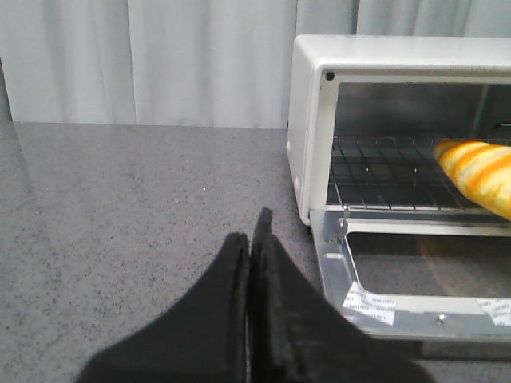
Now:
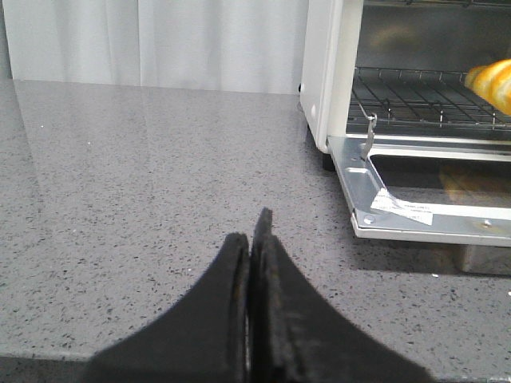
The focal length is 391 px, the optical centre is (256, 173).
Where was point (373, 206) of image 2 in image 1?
[345, 304]
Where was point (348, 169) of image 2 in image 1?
[326, 255]
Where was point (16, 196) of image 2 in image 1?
[32, 281]
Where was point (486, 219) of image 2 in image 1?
[440, 314]
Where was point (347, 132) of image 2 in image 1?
[327, 204]
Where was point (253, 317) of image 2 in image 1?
on the gripper
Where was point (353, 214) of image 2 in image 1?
hidden
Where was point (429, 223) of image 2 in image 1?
[391, 322]
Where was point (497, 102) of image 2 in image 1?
[458, 185]
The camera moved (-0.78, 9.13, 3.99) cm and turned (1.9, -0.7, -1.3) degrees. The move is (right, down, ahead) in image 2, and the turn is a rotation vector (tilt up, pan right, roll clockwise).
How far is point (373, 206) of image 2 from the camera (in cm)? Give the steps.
Match in image 1: (345, 304)
Lens distortion: small
Corrected for the turn = (345, 304) rotated by (-1.9, 0.7, 1.3) degrees = (348, 321)
Parallax in y = 321 - 206 = 115 px
Pixels from centre = 321 - 173 = 148 px
Depth = (focal length · move down - pixels from centre · move ahead) / parallax = (391 · 9.13 - 148 · 3.99) / 115 = (3569.83 - 590.52) / 115 = 2979.31 / 115 = 25.9 cm
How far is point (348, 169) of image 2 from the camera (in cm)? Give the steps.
Match in image 1: (326, 255)
Lens distortion: small
Corrected for the turn = (326, 255) rotated by (-1.9, 0.7, 1.3) degrees = (329, 270)
Parallax in y = 270 - 169 = 101 px
Pixels from centre = 270 - 173 = 97 px
Depth = (focal length · move down - pixels from centre · move ahead) / parallax = (391 · 9.13 - 97 · 3.99) / 101 = (3569.83 - 387.03) / 101 = 3182.8 / 101 = 31.5 cm
